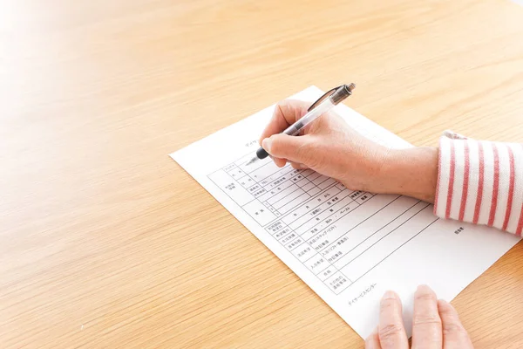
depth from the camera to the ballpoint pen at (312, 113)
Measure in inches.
31.5 inches.
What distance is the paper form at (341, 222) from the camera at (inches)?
30.0 inches.
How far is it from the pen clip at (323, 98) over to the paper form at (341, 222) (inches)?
5.1 inches.
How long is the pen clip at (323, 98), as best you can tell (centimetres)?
4.3 centimetres.
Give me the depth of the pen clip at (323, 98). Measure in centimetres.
80.4 centimetres.
